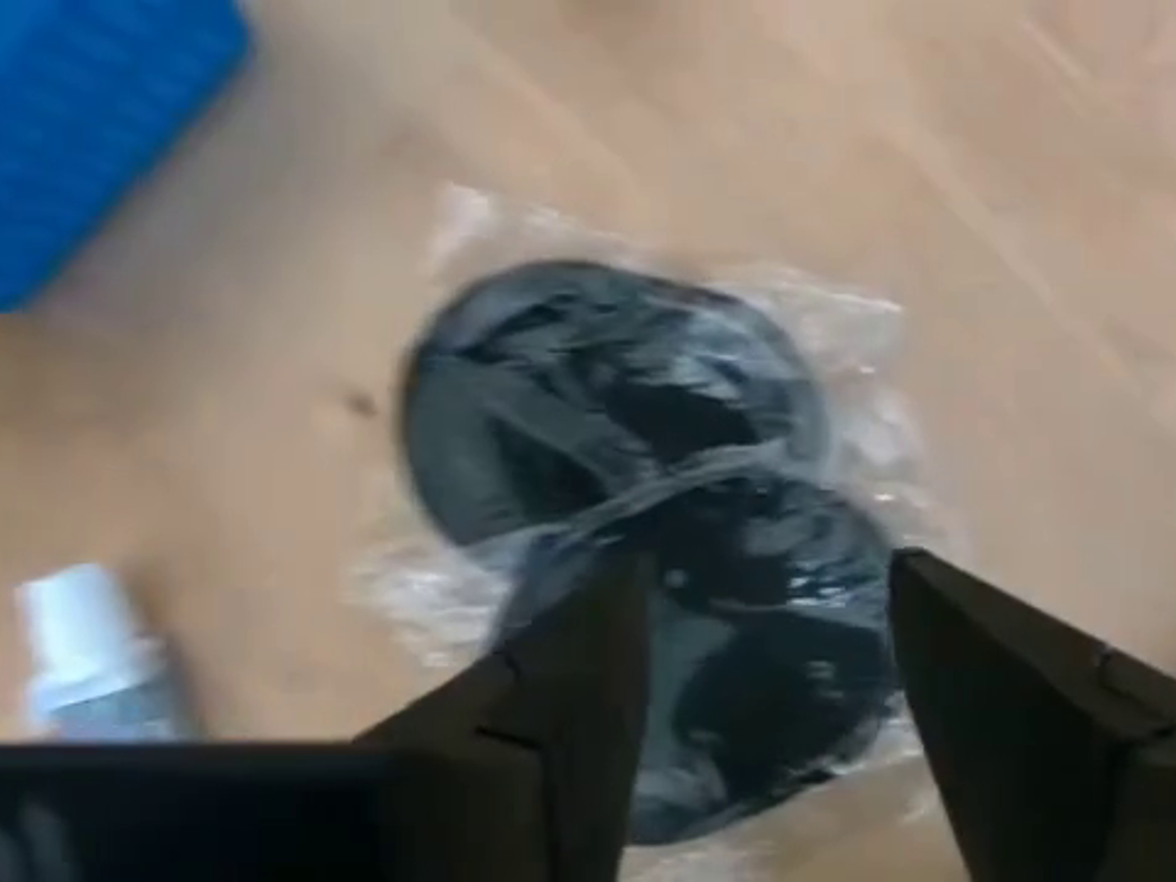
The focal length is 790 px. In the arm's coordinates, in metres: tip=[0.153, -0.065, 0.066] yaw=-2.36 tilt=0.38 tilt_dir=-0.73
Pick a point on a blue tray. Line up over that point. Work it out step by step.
Blue tray: at (55, 84)
Where the gripper would land: (747, 531)
Offset right in the picture ≈ -0.128 m
Offset up in the picture ≈ 0.085 m
Picture right, in the arm's axes = (cos(yaw), sin(yaw)) = (cos(-2.36), sin(-2.36)) = (-0.710, -0.704)
Picture up, in the arm's axes = (-sin(yaw), cos(yaw)) = (0.704, -0.710)
Move = offset right · picture right + offset up · picture up = -0.128 · (-0.710, -0.704) + 0.085 · (0.704, -0.710) = (0.151, 0.030) m
Target = tip + move = (0.153, -0.065) + (0.151, 0.030) = (0.304, -0.035) m
Length of the move = √(0.151² + 0.030²) = 0.154 m
Lined up already (within 0.02 m)? 0.154 ≥ 0.02, so no
